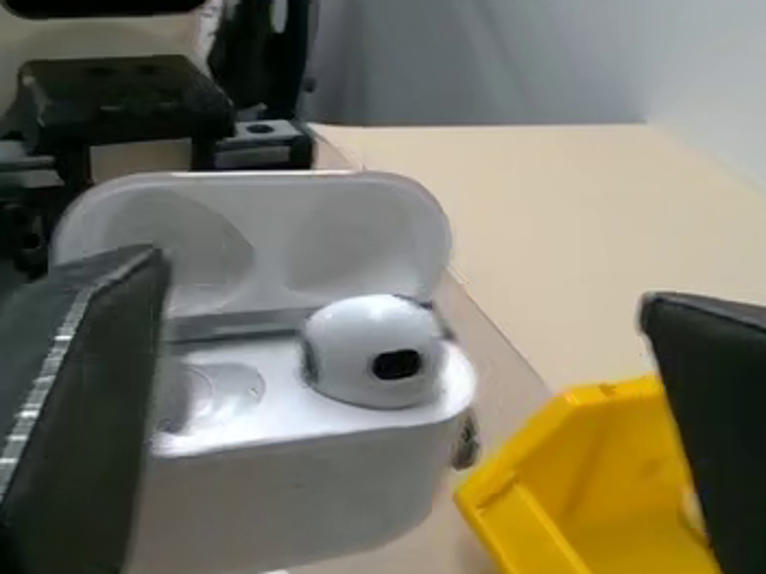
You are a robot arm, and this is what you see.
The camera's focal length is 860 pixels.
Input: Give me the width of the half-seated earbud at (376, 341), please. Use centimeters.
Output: 2 centimeters
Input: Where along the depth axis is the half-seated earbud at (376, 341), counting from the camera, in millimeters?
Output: 112 millimeters
